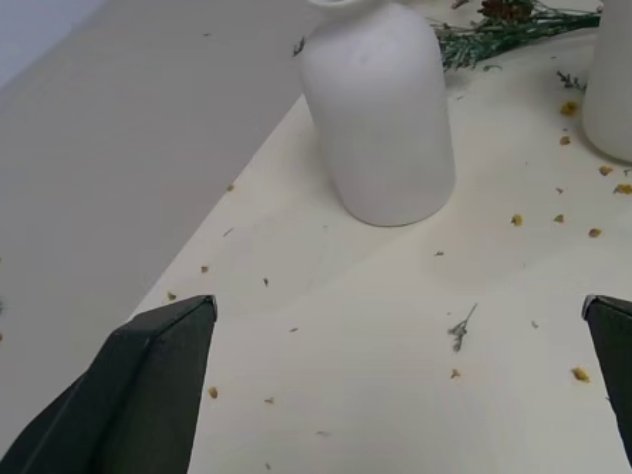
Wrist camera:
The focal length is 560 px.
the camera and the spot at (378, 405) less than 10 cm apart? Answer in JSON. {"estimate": false}
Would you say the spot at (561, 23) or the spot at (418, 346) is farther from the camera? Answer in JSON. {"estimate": "spot at (561, 23)"}
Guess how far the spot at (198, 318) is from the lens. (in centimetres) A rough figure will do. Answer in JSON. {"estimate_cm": 10}
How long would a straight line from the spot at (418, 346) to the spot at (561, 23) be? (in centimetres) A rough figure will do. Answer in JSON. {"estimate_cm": 28}
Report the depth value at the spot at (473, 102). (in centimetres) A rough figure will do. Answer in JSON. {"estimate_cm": 40}
